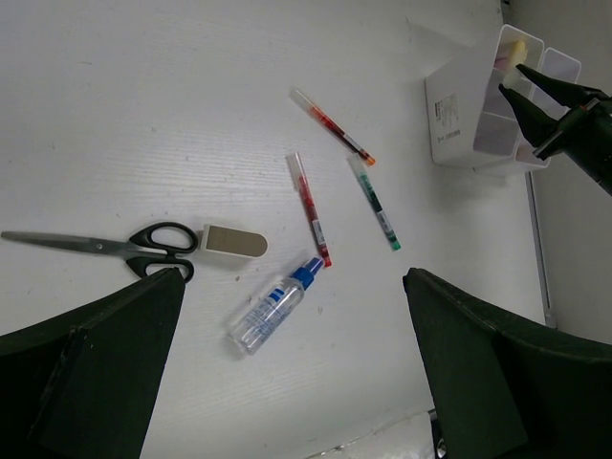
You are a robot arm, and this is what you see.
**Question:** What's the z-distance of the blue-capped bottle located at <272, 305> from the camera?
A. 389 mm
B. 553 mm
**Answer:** A

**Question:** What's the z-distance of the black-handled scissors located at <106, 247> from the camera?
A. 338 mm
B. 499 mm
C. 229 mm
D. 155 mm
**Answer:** A

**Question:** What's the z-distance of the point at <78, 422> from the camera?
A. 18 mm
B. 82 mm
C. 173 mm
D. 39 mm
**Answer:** B

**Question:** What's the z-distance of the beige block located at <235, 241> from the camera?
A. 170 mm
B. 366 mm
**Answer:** B

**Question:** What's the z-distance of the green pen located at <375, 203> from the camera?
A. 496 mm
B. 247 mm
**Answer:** A

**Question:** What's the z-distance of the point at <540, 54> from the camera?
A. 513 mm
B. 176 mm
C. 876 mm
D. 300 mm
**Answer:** A

